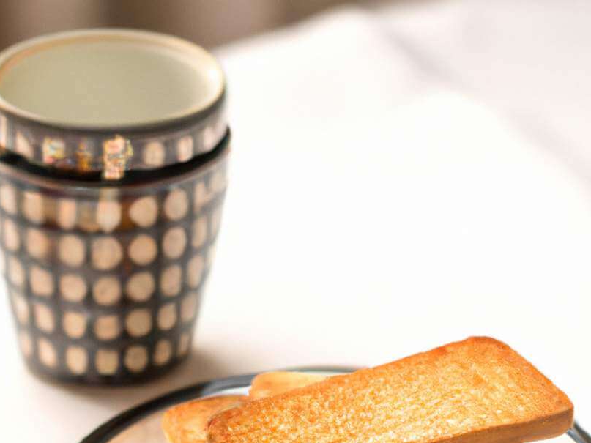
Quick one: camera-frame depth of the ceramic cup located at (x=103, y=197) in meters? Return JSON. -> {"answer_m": 0.508}
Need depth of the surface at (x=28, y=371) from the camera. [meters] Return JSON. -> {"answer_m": 0.560}
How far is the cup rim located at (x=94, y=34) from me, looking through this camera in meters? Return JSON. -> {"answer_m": 0.560}
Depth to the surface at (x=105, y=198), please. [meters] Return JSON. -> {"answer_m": 0.508}
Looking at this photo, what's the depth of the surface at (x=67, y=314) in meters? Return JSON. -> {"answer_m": 0.536}
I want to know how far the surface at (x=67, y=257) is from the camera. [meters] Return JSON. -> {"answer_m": 0.523}
